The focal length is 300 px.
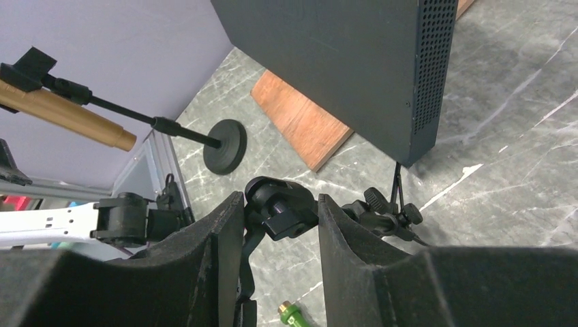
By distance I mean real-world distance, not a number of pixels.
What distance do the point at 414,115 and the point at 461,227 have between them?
0.142m

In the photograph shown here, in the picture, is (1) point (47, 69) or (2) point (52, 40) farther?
(2) point (52, 40)

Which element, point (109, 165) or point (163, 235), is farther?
point (109, 165)

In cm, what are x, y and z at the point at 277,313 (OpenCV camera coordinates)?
(-2.5, 21.7, 42.1)

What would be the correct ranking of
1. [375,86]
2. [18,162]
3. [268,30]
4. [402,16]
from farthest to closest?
[18,162], [268,30], [375,86], [402,16]

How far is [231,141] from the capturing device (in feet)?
1.791

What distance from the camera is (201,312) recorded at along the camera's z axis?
72 mm

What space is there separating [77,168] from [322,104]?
2.300 feet

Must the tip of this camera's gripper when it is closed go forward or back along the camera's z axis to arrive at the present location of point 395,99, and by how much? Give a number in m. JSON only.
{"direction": "forward", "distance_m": 0.112}

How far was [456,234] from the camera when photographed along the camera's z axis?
0.313 meters

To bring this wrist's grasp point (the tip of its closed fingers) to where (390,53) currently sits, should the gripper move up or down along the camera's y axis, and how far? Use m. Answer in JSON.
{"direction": "up", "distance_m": 0.103}

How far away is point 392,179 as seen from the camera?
1.206 ft

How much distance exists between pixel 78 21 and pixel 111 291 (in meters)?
0.656

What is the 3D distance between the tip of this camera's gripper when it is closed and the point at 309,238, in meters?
0.285

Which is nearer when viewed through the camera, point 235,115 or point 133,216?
point 133,216

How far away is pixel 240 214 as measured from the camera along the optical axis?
4.86 inches

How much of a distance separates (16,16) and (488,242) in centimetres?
74.9

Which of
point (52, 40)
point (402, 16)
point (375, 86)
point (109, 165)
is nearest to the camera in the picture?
point (402, 16)

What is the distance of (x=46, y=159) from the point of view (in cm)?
70.2

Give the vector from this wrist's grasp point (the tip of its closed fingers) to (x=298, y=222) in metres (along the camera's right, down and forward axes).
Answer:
(0.007, 0.009, -0.013)

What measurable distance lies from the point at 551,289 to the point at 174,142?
2.413 feet

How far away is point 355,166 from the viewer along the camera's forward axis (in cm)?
40.2

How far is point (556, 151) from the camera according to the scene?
27.9 centimetres

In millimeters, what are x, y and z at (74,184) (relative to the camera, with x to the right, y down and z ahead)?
(-589, 61, 785)

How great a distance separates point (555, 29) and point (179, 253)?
0.408m

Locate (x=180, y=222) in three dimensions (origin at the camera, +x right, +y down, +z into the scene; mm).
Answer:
(-225, 119, 581)

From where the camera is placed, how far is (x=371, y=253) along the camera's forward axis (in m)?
0.074
